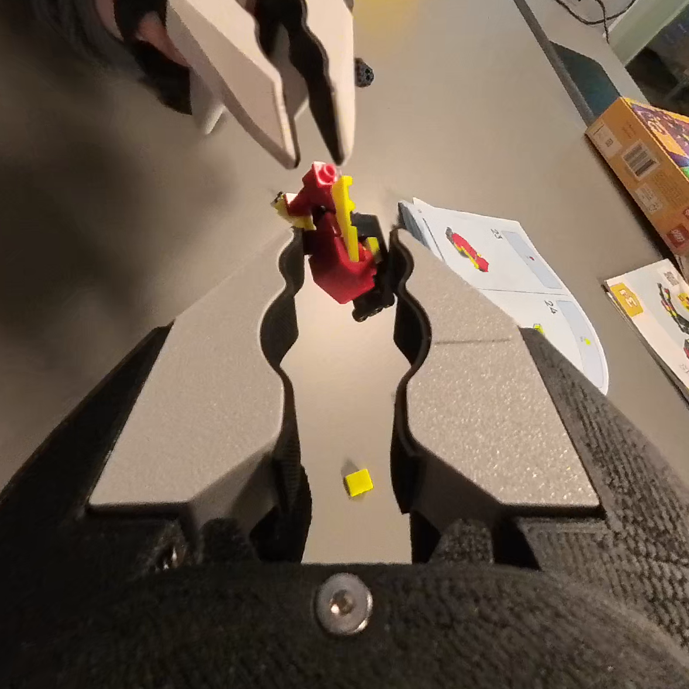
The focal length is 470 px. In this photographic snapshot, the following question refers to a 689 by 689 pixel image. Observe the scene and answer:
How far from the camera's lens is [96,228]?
0.659 feet

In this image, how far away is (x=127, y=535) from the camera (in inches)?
2.55

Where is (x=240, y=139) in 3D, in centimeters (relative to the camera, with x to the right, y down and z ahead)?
(-6.0, -12.0, 25.7)

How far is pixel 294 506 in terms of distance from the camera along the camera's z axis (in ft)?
0.625

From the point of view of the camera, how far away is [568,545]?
0.063 metres

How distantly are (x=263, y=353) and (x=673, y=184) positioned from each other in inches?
17.39

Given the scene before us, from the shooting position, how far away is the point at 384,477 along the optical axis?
211 mm

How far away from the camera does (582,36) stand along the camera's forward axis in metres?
0.589

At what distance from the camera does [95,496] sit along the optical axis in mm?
69

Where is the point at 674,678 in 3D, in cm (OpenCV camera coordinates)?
(3.1, 3.1, 5.0)

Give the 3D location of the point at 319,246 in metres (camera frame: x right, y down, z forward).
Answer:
(-0.008, -0.031, 0.140)

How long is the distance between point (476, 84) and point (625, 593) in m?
0.448

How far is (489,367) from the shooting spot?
8.7 centimetres

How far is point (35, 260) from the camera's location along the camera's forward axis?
18.6 centimetres
